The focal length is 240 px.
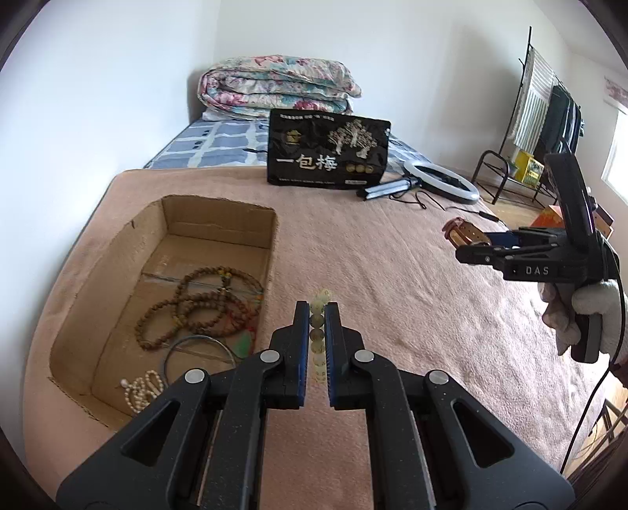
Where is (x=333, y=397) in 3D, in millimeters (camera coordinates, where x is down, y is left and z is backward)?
(48, -6, -67)

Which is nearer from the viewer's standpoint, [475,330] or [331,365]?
[331,365]

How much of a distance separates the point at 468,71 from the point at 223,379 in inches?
90.31

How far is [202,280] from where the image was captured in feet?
0.82

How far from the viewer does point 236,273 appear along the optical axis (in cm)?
26.3

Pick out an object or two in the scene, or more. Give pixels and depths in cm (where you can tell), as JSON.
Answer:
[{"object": "open cardboard box", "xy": [220, 214], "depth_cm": 28.7}, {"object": "pink blanket", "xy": [393, 298], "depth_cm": 28.2}, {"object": "thin dark bangle", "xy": [196, 353]}, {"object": "brown wooden bead necklace", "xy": [200, 306]}]

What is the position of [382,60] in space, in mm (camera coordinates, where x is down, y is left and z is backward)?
(-1254, -456, -1217)

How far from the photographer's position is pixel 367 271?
1.020 feet

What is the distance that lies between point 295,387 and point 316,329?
4.7 cm

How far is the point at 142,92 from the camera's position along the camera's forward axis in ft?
1.37

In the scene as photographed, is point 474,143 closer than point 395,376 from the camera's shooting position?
No

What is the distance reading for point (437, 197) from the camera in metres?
0.55

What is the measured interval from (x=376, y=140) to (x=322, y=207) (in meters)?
0.18

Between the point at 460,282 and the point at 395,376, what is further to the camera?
the point at 460,282

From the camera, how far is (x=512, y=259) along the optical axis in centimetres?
14.6

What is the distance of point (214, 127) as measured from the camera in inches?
32.64

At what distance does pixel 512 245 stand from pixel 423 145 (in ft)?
6.03

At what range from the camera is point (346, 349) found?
8.5 centimetres
